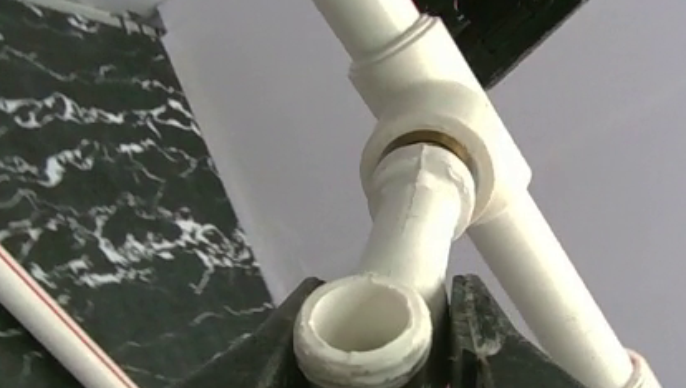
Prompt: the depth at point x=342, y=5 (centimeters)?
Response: About 20.6 cm

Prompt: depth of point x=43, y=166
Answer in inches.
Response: About 24.6 in

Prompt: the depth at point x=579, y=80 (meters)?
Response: About 0.696 m

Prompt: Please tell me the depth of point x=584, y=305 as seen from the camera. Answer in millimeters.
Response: About 239 mm

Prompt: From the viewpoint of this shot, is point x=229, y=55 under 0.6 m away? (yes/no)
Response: No

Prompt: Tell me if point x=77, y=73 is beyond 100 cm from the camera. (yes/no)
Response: No

